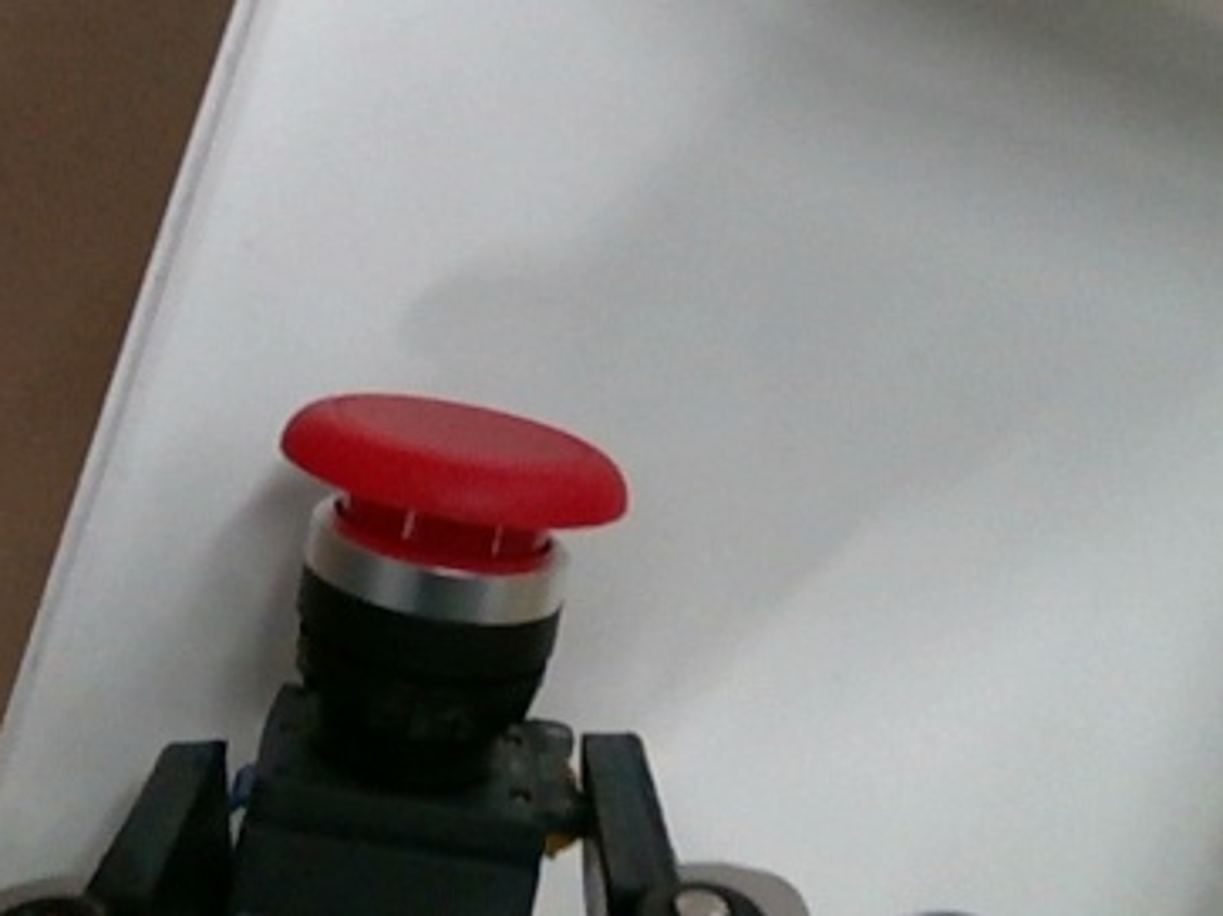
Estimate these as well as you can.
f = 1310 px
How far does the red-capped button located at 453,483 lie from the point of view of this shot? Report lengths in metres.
The red-capped button located at 453,483 sits about 0.143 metres away.
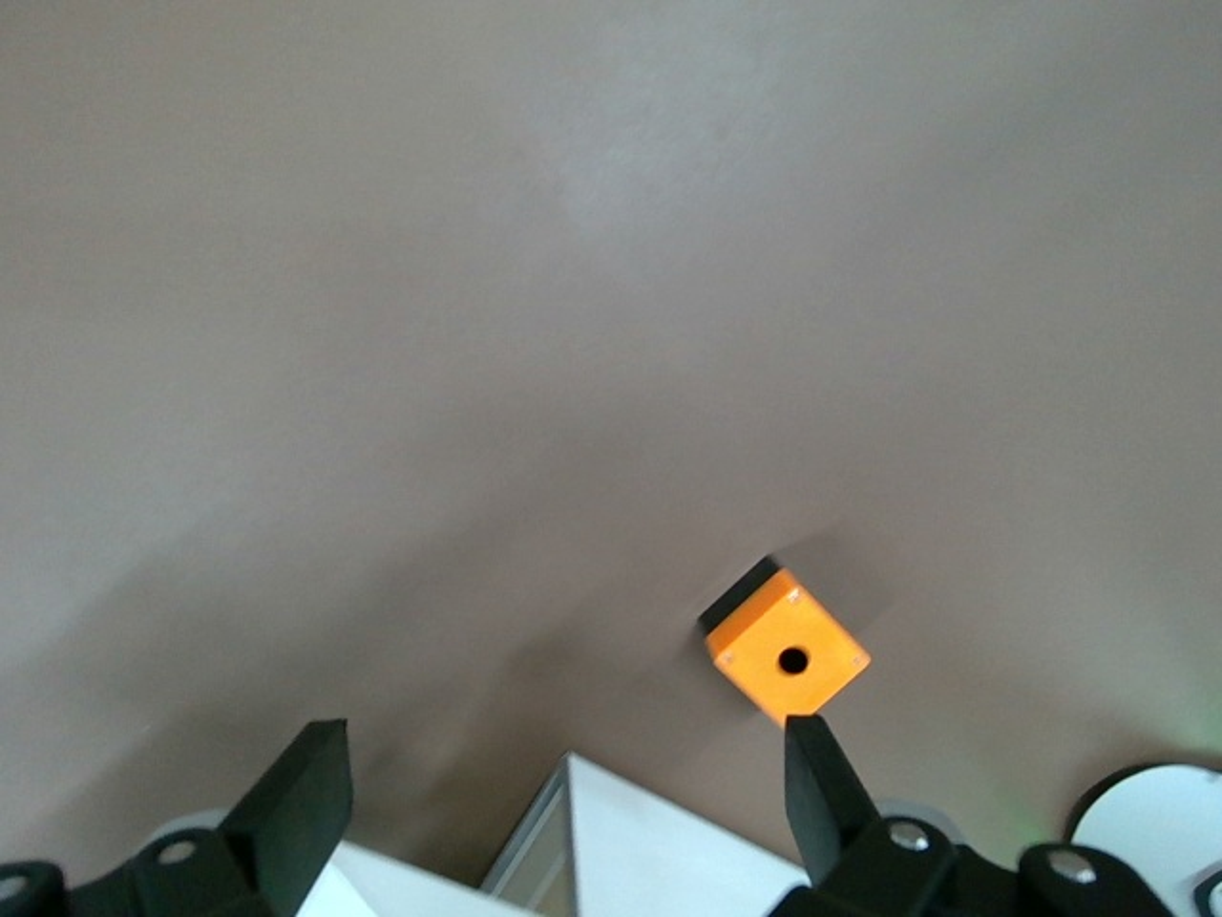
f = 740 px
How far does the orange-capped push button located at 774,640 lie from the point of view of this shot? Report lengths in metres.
The orange-capped push button located at 774,640 sits about 0.473 metres away.
